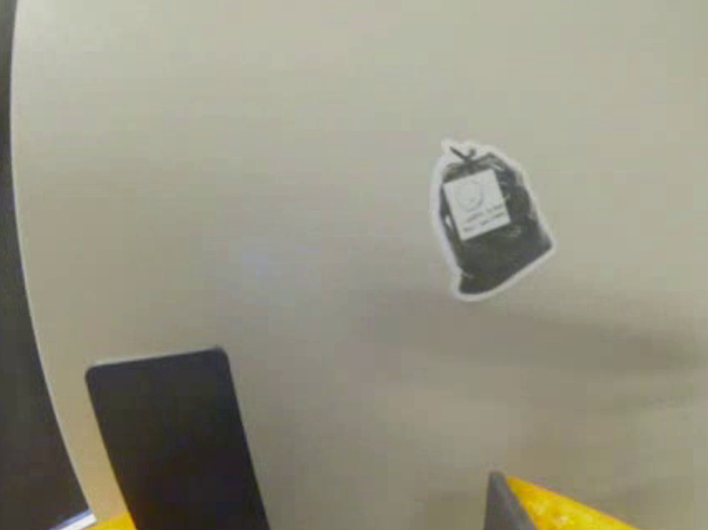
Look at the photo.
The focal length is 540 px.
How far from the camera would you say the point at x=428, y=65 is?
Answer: ~15.2 centimetres
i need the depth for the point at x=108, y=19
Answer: ~13.7 centimetres
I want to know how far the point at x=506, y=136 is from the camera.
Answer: ~15.5 centimetres
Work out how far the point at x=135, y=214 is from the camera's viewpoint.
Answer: ~13.6 centimetres
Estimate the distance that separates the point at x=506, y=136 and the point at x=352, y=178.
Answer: ~5.0 centimetres
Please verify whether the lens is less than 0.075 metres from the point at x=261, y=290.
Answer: Nope
